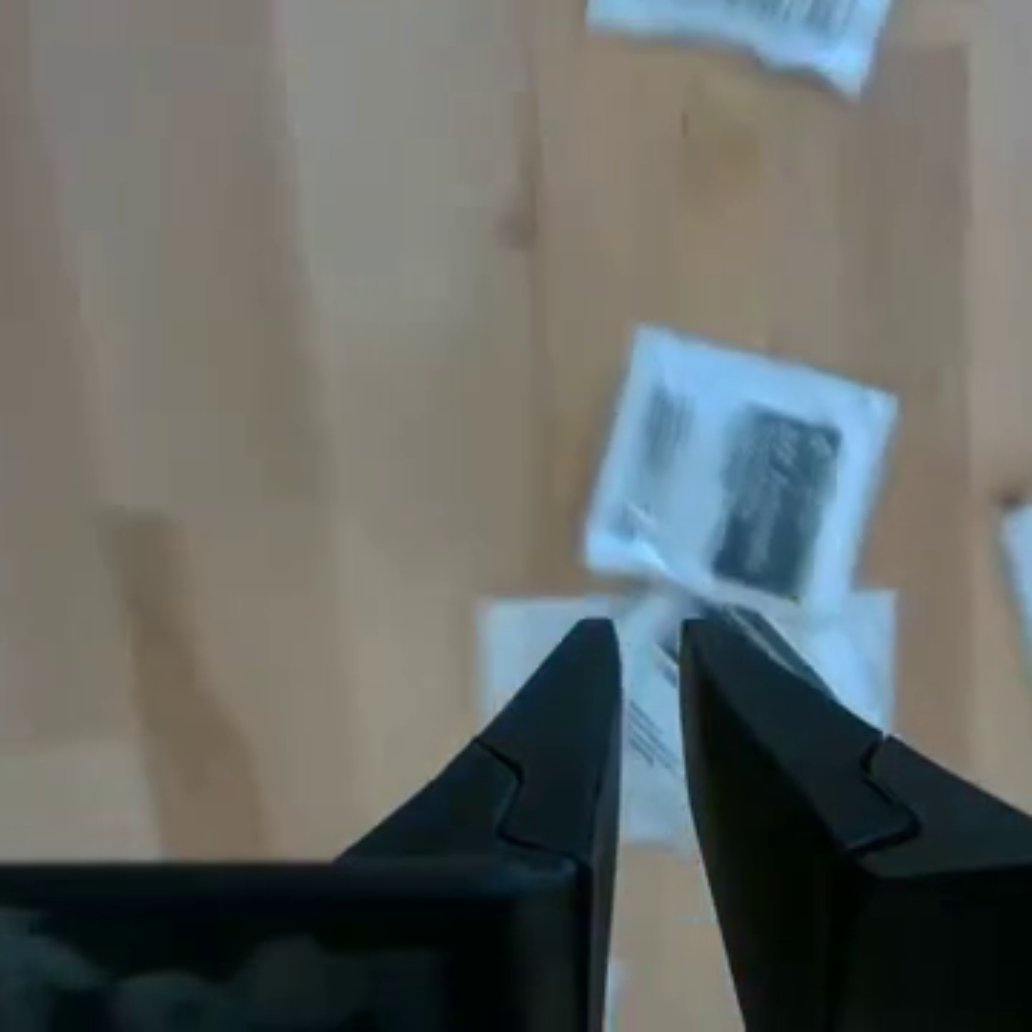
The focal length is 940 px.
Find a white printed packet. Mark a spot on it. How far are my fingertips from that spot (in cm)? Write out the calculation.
Where the fingertips would meet: pixel (670, 668), depth ≈ 10.9 cm
White printed packet: pixel (735, 497), depth ≈ 19.4 cm
Ahead = object depth - fingertip depth = 19.4 - 10.9 = 8.5 cm
Right of the fingertips ≈ 2.2 cm
Down from the fingertips ≈ -2.1 cm
Straight-line distance = √(ahead² + right² + down²) = √(8.5² + 2.2² + (-2.1)²) = 9.0 cm
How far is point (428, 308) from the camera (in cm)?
18.3
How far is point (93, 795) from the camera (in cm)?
19.2
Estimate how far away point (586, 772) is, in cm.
6.9
